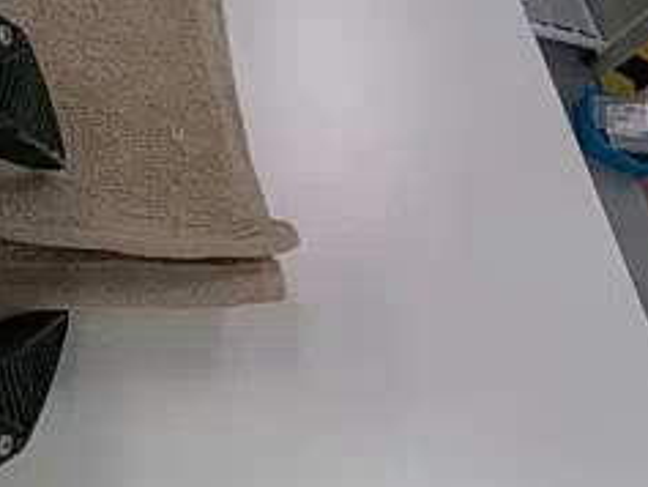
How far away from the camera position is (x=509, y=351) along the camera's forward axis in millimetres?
287

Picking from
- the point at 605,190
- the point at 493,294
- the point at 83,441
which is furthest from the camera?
the point at 605,190

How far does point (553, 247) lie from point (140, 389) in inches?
9.19

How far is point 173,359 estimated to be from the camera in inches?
8.19

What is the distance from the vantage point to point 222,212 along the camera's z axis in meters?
0.22

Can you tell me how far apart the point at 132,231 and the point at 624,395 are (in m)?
0.26

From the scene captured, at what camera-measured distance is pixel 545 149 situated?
365 mm

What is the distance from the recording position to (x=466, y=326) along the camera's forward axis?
0.28 metres

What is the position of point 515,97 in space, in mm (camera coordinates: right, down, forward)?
(115, -89, 370)

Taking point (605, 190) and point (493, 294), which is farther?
point (605, 190)

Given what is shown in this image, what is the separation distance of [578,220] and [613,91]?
78.54 inches

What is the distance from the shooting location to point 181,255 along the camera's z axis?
196 mm

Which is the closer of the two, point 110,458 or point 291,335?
point 110,458

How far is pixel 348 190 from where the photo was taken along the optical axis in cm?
27.8

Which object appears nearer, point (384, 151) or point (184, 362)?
point (184, 362)

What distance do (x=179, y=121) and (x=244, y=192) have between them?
39 millimetres

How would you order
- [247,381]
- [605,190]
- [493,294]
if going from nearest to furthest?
[247,381] → [493,294] → [605,190]

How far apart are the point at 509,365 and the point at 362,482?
0.323 ft

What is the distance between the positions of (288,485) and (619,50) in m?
2.20

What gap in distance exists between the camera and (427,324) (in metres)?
0.27

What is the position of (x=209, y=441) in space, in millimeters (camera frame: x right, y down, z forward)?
(-40, 69, 203)

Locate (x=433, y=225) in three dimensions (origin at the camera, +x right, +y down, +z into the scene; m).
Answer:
(0.052, -0.009, 0.295)

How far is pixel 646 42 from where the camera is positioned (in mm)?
1958
